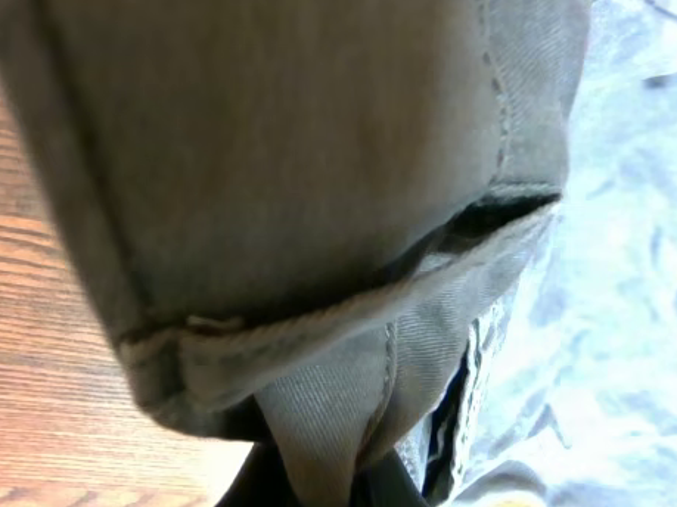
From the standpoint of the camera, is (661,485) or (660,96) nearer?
(660,96)

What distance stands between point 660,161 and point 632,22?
0.064 m

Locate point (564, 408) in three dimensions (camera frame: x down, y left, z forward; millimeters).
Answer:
(87, -126, 270)

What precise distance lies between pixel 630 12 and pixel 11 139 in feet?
0.832

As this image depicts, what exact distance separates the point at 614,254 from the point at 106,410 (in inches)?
10.58

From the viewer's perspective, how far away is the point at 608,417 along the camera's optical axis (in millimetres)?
272

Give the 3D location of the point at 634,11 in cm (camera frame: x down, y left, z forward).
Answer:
(-9.8, -11.9, 19.4)

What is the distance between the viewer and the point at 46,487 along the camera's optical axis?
260 millimetres

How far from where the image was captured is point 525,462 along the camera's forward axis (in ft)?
0.910

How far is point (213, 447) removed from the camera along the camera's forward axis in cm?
26.4

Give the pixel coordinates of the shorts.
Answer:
[294, 164]

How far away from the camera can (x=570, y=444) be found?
0.276m

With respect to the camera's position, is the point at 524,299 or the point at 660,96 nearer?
the point at 660,96

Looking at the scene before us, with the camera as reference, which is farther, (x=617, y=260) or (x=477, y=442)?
(x=477, y=442)

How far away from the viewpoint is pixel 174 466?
0.873ft

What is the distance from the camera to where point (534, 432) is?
10.74 inches

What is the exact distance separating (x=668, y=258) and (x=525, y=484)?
0.149 metres

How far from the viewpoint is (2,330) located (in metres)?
0.219
